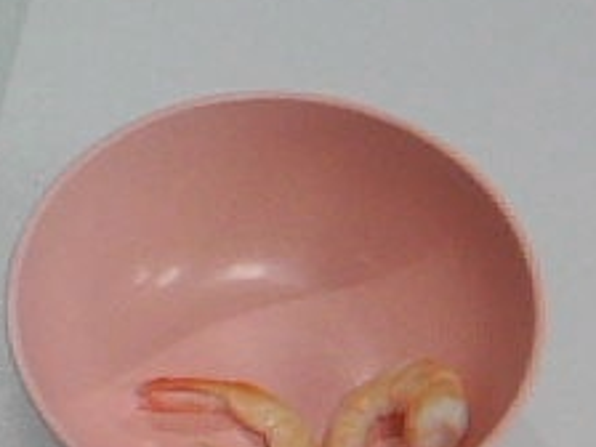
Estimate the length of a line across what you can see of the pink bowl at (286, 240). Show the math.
Actual size ≈ 13.1 cm
Edge pixels: (25, 232), (525, 398)
Size in the image = √((525 − 25)² + (398 − 232)²) = 527 px
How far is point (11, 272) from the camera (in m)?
0.328
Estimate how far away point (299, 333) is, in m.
0.375
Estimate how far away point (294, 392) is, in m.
0.364
